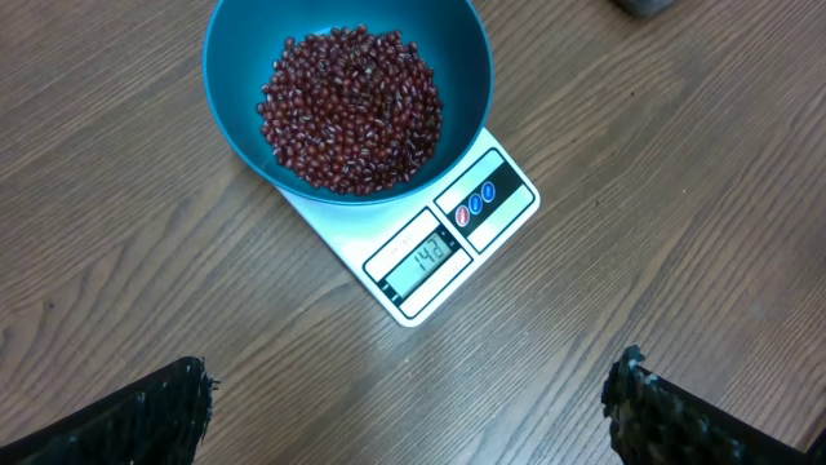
EE-frame delta to the blue bowl at x=462, y=52 (mm; use signs: + is right and down and forward) = (32, -58, 233)
the white scale at x=480, y=230 left-right relation to gripper = right
jaw tips to the white scale at x=480, y=230 forward along the tool axis (mm) = 222
